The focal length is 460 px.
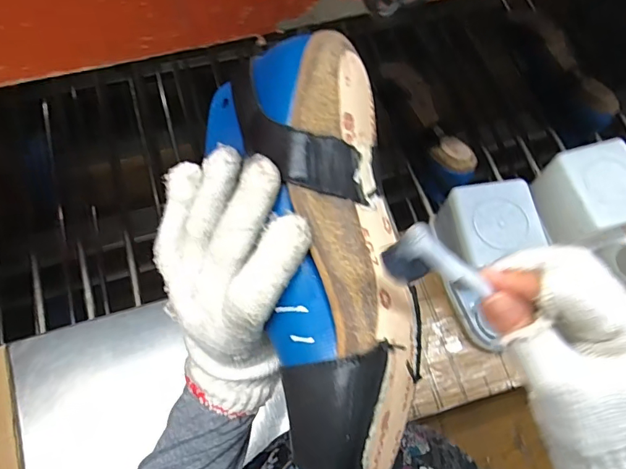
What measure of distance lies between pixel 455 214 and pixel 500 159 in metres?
0.360

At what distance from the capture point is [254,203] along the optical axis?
0.751ft

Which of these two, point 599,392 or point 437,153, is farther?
point 437,153

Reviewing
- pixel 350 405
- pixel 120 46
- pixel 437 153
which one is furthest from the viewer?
pixel 437 153

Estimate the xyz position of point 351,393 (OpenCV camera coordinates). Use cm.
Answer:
(1.7, 6.9, 19.7)

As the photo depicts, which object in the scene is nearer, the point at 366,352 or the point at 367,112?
the point at 366,352

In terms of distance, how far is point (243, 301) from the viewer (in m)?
0.212

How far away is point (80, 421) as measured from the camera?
0.557 m

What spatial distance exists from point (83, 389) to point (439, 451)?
0.427 meters

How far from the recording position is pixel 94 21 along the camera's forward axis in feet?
0.855

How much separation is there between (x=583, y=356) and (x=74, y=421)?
1.842 feet

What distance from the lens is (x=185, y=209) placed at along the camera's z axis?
0.262 m

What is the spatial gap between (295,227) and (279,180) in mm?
28

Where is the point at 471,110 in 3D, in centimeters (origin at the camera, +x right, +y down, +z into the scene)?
(29.0, -22.2, 85.0)

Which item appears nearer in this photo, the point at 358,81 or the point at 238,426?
the point at 358,81

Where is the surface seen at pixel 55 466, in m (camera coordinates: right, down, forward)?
(-0.300, 0.272, 0.535)

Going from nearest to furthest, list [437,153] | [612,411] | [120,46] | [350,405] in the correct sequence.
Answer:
[350,405] → [612,411] → [120,46] → [437,153]

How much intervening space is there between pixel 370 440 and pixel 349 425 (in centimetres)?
2.1

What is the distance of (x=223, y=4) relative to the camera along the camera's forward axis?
0.892 feet

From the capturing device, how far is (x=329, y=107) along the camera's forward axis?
232mm

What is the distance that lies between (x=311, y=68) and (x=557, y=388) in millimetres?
197

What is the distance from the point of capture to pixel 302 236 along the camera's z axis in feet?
0.719

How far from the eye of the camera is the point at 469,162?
0.677 metres
